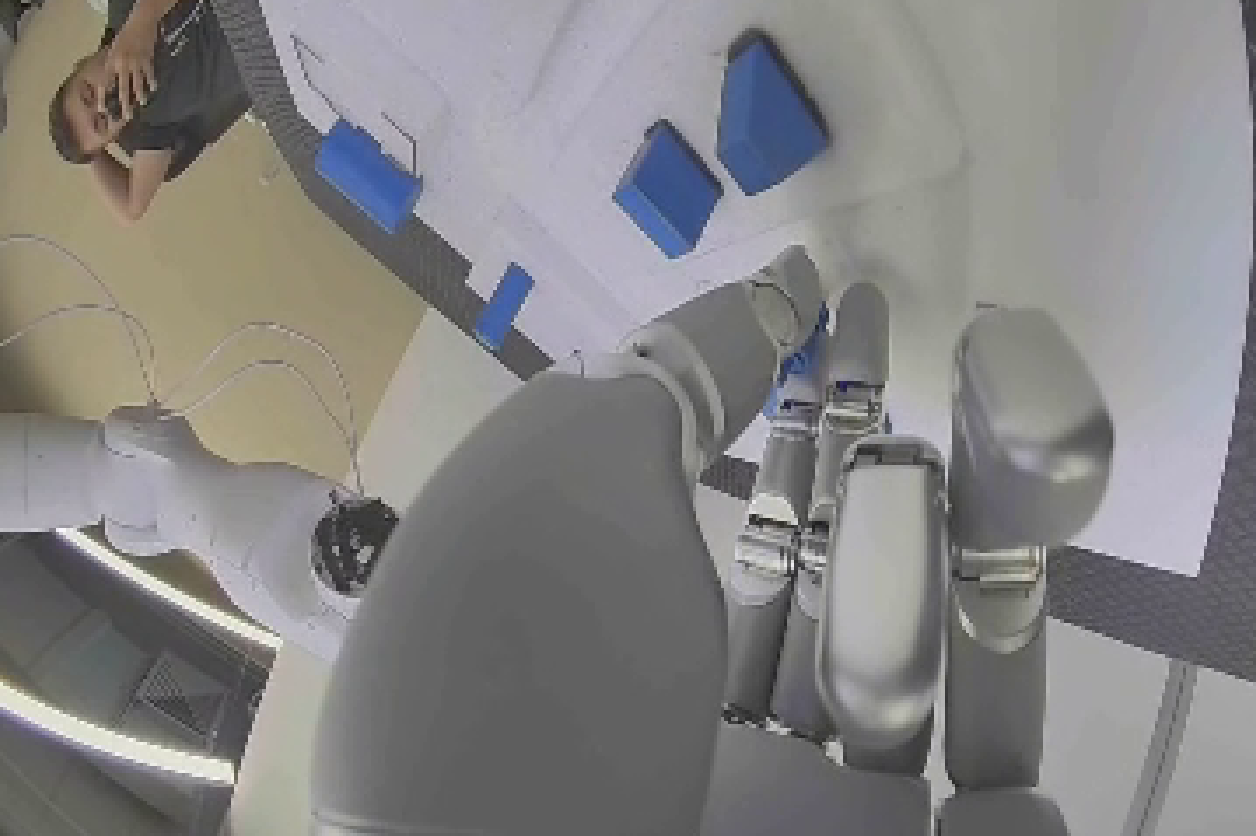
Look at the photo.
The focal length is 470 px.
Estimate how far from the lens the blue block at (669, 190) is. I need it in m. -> Roughly 0.104 meters.
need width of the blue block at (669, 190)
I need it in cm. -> Roughly 2.2 centimeters.
